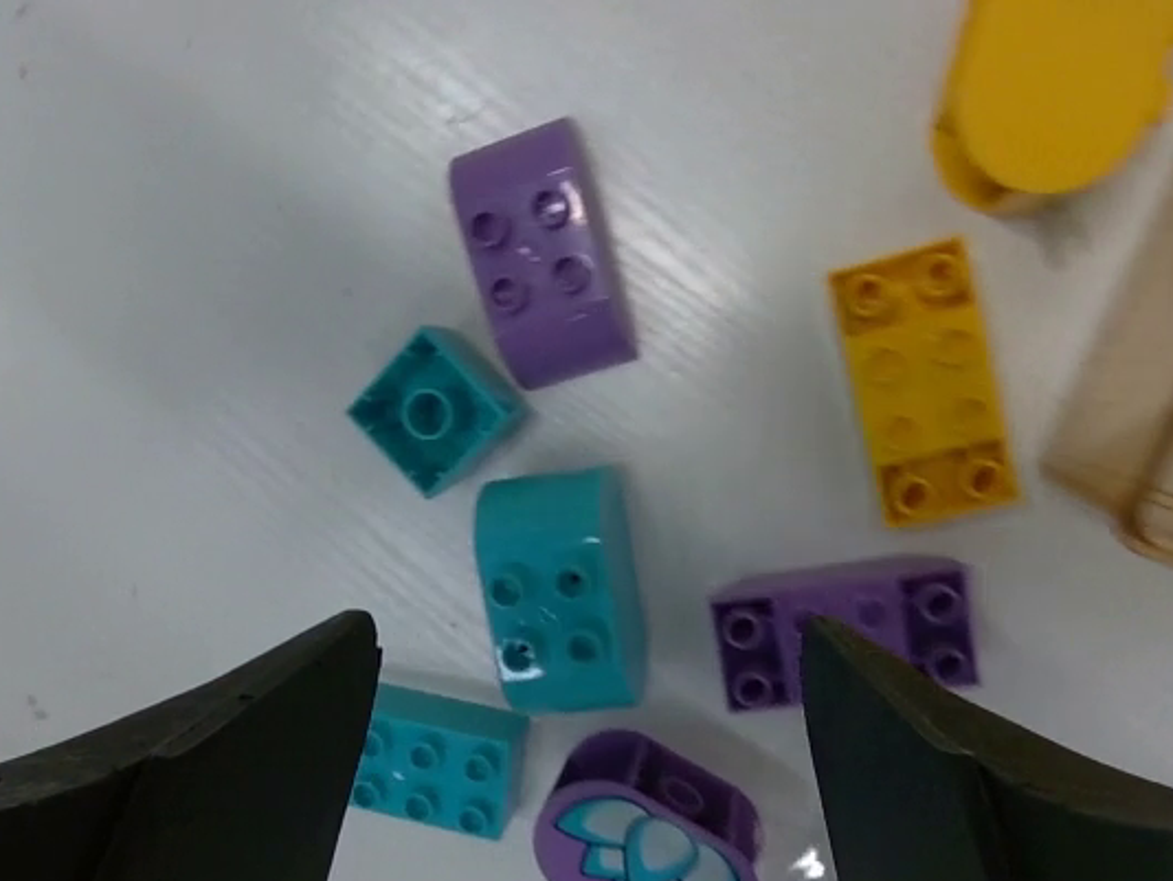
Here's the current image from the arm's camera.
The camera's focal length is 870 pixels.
Q: Does the small teal brick seen at x=440, y=407 have a width larger than 7 centimeters? Answer in JSON.
A: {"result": false}
Q: Is the purple brick seen at x=523, y=192 farther from the camera than the teal eight-stud brick seen at x=440, y=763, or is it the other way around? Answer in JSON.
A: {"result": "teal eight-stud brick"}
Q: How distant is the small teal brick seen at x=440, y=407 from the purple brick seen at x=523, y=192 in cm? Answer in JSON.
A: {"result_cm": 5.7}
